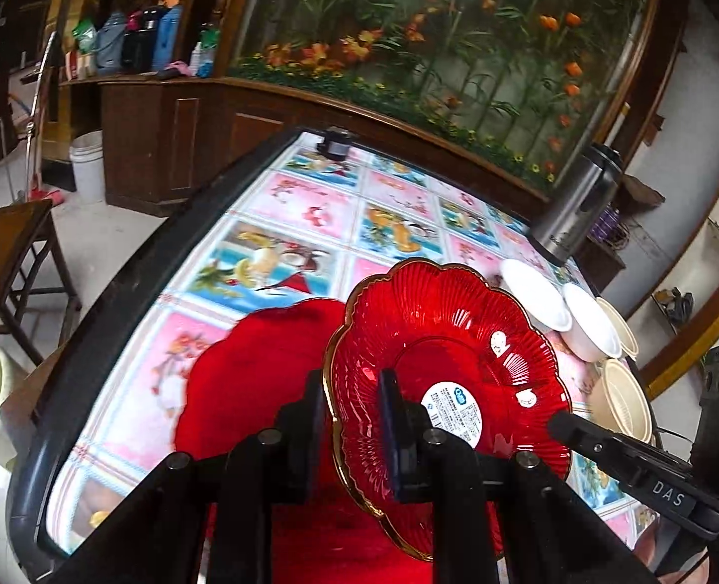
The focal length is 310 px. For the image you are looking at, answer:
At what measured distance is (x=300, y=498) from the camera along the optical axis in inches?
2.47

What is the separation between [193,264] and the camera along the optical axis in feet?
0.86

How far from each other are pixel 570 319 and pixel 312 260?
352mm

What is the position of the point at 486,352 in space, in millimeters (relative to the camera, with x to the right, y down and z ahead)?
(84, 39, 187)

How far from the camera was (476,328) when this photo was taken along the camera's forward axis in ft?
0.62

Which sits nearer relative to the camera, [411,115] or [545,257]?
[545,257]

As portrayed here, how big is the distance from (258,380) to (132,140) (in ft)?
5.02

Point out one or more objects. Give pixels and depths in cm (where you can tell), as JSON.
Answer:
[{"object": "table", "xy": [288, 220], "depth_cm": 36.1}, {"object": "wooden chair", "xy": [9, 241]}, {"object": "red ribbed glass plate", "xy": [447, 365]}, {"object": "steel thermos", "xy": [576, 206], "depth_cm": 52.9}]

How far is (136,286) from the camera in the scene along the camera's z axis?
218mm

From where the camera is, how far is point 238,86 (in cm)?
104.3

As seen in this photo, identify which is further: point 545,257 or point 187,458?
point 545,257

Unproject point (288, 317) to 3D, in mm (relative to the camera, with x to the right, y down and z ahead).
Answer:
(-60, 21, 252)

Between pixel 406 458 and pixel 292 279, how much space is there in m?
0.24

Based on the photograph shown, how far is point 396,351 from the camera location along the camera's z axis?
0.16 metres

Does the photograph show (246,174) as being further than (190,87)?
No

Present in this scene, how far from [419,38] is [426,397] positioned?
1.40 metres

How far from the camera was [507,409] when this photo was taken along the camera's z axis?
173 millimetres

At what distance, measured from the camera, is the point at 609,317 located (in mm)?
488
